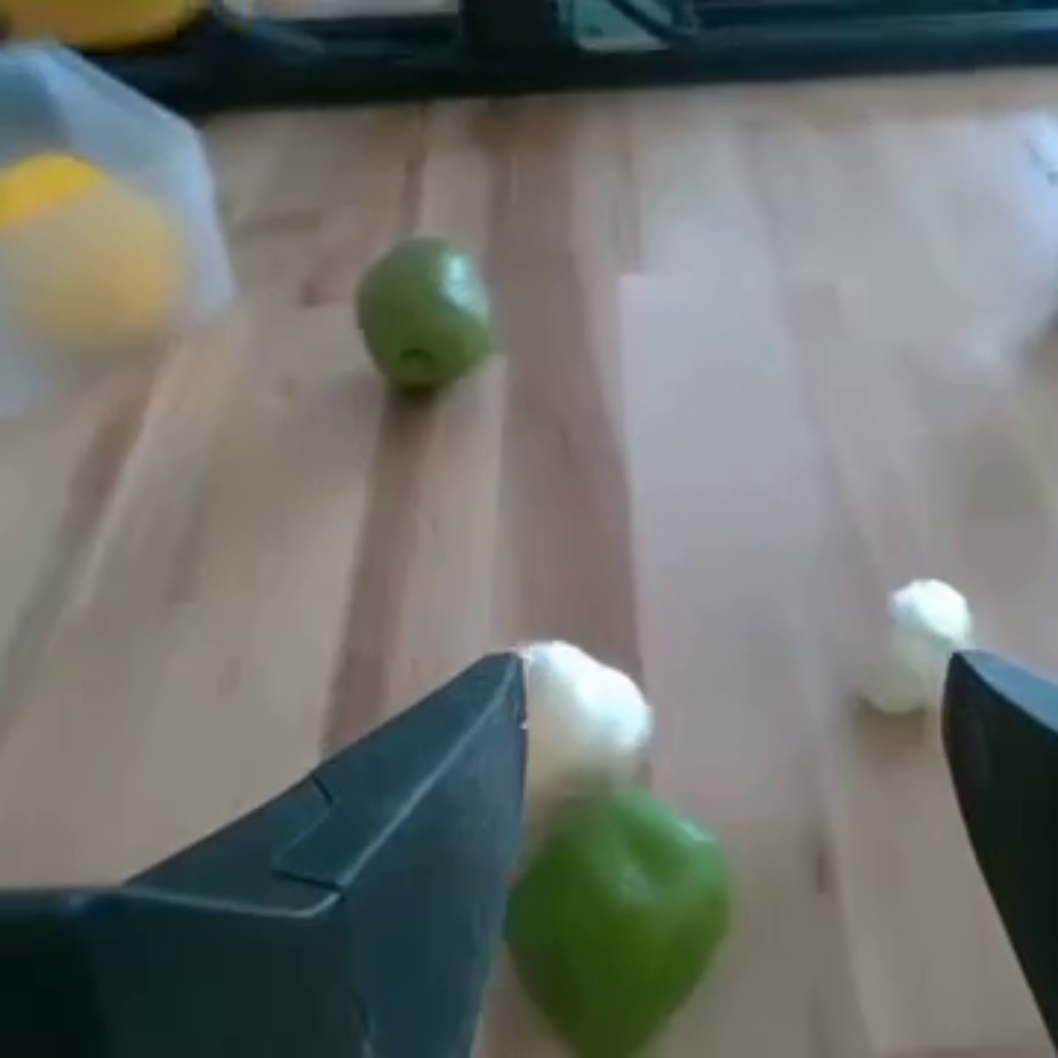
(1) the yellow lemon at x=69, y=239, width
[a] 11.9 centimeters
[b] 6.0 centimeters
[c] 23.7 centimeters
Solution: [b]
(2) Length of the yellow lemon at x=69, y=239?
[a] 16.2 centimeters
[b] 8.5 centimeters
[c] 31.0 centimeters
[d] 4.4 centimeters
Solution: [b]
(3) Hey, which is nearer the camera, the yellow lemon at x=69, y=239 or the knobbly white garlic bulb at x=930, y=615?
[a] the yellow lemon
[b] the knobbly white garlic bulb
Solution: [b]
